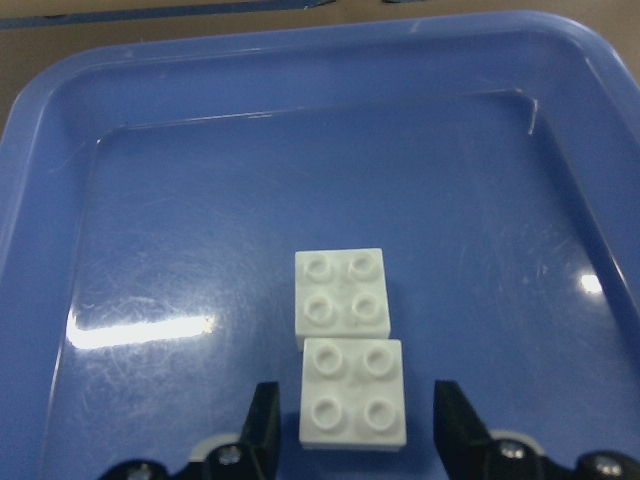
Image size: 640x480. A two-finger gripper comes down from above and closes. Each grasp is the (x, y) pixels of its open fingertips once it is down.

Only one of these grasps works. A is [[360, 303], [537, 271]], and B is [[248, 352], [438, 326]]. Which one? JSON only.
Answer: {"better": "B", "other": "finger_hits_object"}

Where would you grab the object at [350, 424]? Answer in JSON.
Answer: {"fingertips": [[268, 352], [424, 348]]}

